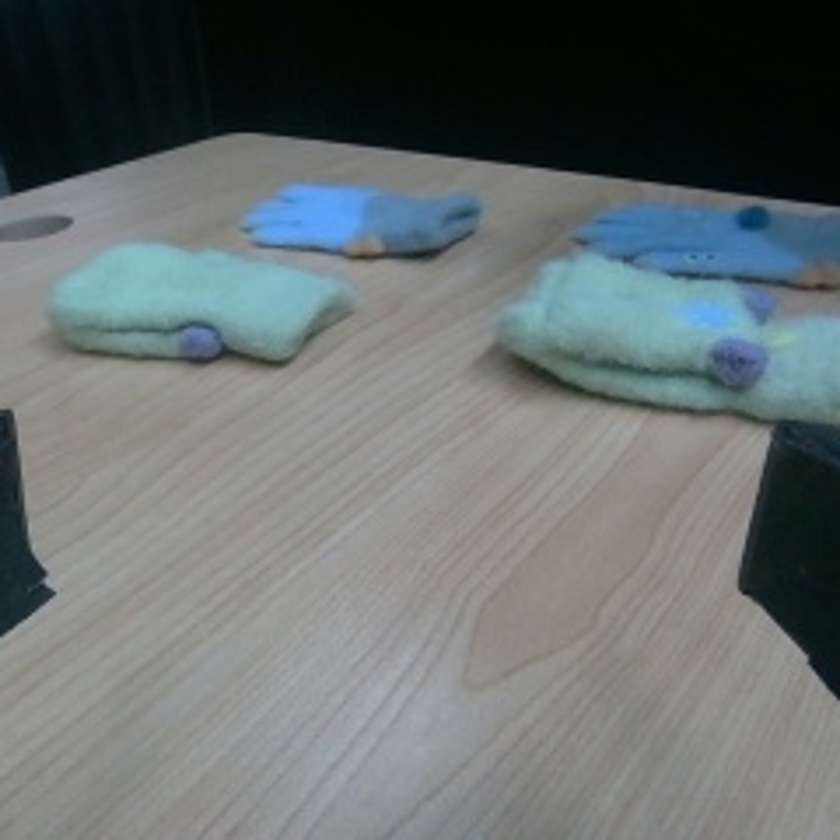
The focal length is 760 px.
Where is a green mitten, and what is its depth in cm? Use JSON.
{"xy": [159, 302], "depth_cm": 29.8}
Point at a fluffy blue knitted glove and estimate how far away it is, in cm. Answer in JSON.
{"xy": [348, 218], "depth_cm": 39.9}
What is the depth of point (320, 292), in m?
0.302
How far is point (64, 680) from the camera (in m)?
0.167
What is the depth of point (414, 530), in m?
0.201
